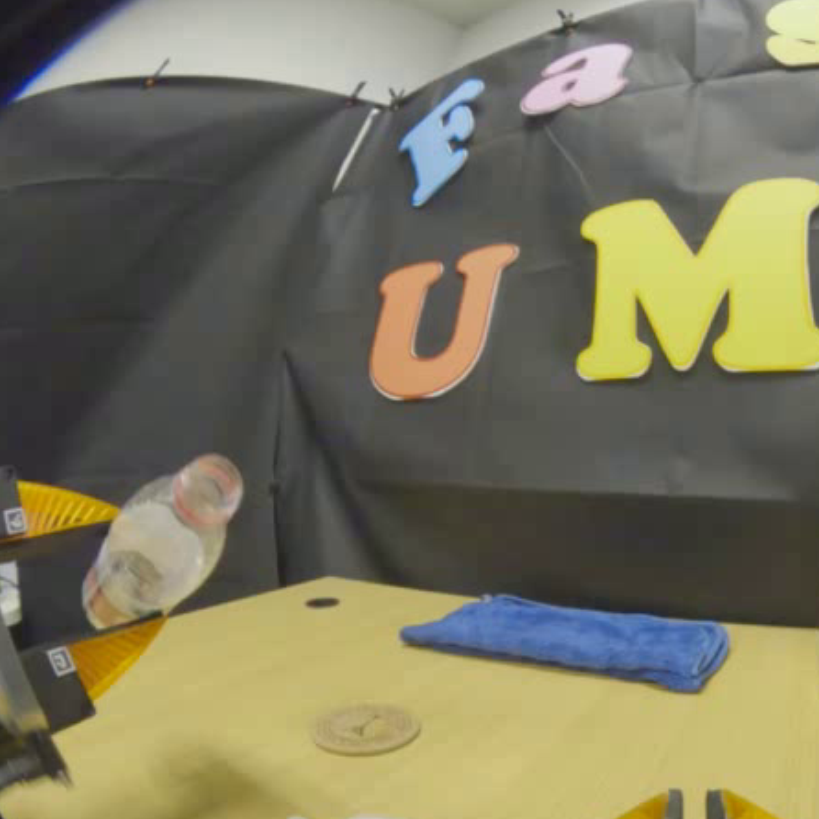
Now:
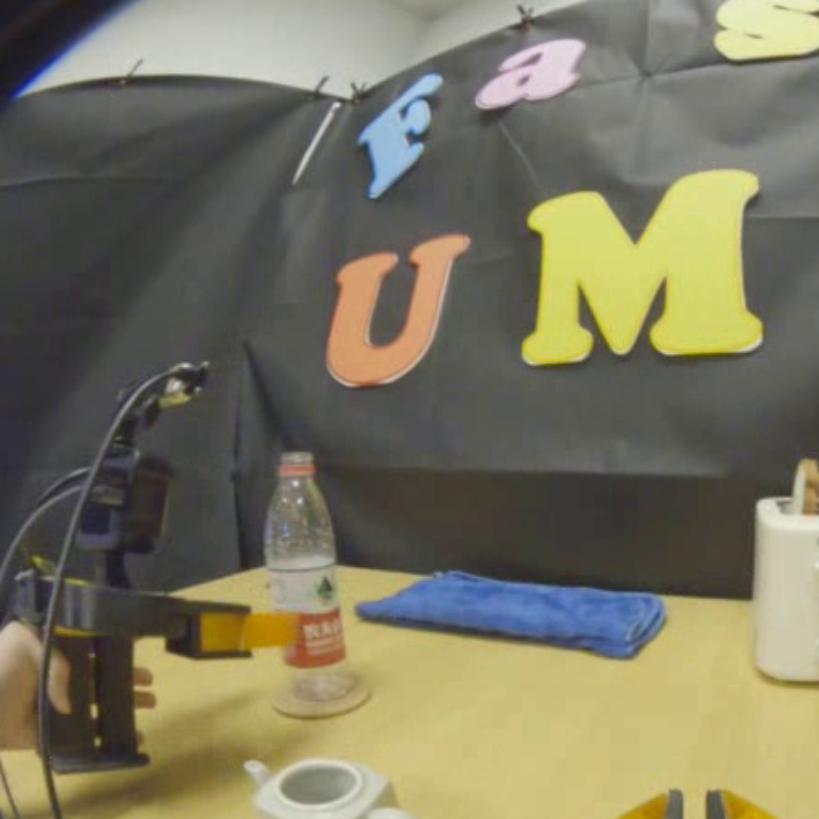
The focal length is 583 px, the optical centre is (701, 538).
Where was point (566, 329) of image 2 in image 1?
[624, 343]
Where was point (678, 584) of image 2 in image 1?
[743, 612]
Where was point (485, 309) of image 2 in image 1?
[538, 321]
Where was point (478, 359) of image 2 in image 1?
[530, 372]
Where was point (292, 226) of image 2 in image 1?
[333, 233]
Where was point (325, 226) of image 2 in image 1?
[367, 234]
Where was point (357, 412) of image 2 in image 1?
[402, 426]
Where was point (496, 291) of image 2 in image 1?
[549, 302]
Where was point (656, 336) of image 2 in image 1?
[719, 352]
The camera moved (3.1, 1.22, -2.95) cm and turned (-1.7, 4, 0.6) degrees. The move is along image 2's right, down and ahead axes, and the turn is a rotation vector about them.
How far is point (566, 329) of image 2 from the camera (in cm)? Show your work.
In image 1: (624, 343)
Lens distortion: too large to triangulate
Estimated depth ≈ 74.1 cm
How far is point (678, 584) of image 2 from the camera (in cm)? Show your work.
In image 1: (743, 612)
Lens distortion: too large to triangulate
Estimated depth ≈ 74.5 cm
